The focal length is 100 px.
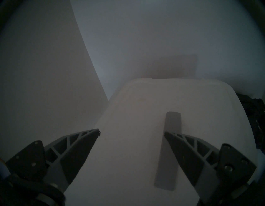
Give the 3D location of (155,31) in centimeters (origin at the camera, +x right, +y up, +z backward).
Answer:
(9.0, 26.9, -35.7)

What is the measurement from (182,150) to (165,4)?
0.440 meters

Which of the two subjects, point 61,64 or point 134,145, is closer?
point 134,145

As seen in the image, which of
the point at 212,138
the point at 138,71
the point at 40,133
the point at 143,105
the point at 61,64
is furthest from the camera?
the point at 138,71

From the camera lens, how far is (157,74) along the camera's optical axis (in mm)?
471

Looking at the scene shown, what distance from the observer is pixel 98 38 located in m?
0.412

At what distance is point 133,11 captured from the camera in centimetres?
32.2

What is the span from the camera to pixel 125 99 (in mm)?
259

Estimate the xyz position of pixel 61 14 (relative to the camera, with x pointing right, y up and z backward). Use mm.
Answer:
(-264, 329, -284)

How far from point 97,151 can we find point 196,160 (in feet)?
0.516

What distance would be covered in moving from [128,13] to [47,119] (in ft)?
1.505

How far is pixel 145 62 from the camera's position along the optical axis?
0.443m

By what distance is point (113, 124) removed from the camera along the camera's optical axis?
20.5 cm

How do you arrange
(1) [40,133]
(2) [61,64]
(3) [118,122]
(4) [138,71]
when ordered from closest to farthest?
(3) [118,122] < (1) [40,133] < (2) [61,64] < (4) [138,71]

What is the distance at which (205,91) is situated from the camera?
0.731ft

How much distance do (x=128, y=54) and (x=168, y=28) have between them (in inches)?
7.56

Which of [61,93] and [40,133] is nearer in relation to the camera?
[40,133]

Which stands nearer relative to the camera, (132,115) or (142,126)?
(142,126)

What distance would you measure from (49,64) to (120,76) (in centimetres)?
31.4

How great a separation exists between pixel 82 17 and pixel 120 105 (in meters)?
0.424

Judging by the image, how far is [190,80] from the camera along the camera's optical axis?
0.265 m

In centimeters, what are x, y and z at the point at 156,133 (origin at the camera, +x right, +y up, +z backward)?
(4.3, -5.5, -17.2)

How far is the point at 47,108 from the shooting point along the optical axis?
0.911 feet
